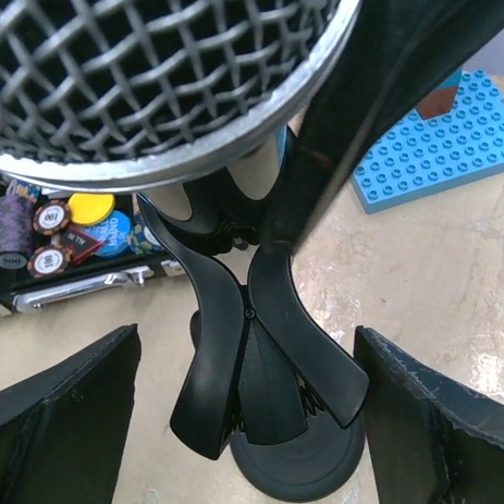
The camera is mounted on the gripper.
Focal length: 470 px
Nudging the blue studded baseplate near (438, 154) sideways with fingers on its right side in the camera's view: away from the gripper or toward the gripper? Answer: toward the gripper
Which direction, left or right, in the camera's frame, would you tell someone to slide the blue studded baseplate near (438, 154) so it sits level with the gripper side to side? Answer: left
If someone blew on the poker chip case near (14, 293) from the side facing away from the middle of the photo, which way would it drift in the image, right or left? Answer: right
